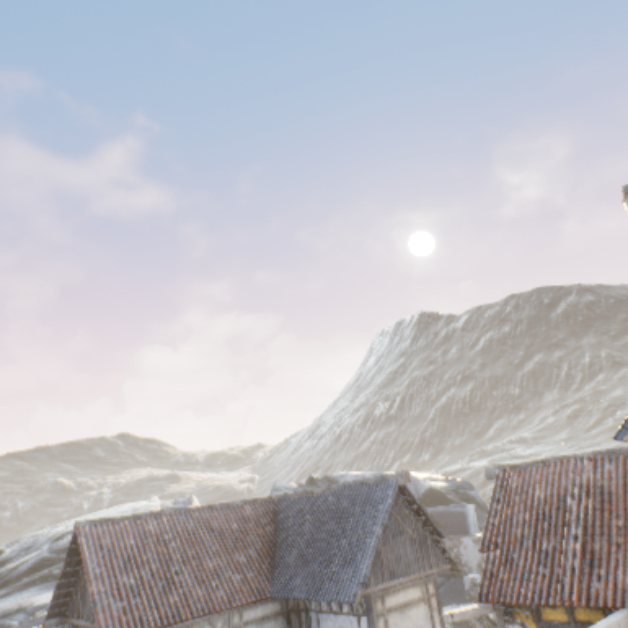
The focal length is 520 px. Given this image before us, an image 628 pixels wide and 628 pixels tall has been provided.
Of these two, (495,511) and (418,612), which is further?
(418,612)

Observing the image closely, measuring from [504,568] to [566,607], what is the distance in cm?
165

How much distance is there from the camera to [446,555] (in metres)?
18.7

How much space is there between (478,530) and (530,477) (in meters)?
23.1

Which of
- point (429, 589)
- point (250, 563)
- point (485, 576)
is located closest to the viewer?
point (485, 576)

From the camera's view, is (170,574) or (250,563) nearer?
(170,574)

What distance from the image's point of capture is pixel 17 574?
32.4m

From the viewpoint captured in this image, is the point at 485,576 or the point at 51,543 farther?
the point at 51,543

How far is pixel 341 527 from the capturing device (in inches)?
728

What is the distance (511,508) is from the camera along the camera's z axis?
14.6 meters

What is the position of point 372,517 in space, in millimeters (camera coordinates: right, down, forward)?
(1952, 6347, 17569)

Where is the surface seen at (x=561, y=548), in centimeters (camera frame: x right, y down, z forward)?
(591, 543, 1288)

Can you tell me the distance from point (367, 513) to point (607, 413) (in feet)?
220

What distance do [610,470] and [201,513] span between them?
47.5ft

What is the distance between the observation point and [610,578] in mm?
11521

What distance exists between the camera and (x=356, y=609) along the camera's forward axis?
1679 centimetres

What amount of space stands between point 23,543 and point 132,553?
2331cm

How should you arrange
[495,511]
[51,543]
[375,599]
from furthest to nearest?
[51,543] > [375,599] > [495,511]

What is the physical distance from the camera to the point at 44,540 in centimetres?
3611

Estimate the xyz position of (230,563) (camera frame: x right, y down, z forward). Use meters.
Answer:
(-2.78, 8.42, 19.44)

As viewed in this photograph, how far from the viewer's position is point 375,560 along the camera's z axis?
17.0 meters

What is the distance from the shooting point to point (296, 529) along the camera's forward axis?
2049 cm

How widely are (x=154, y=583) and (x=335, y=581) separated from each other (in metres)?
5.71
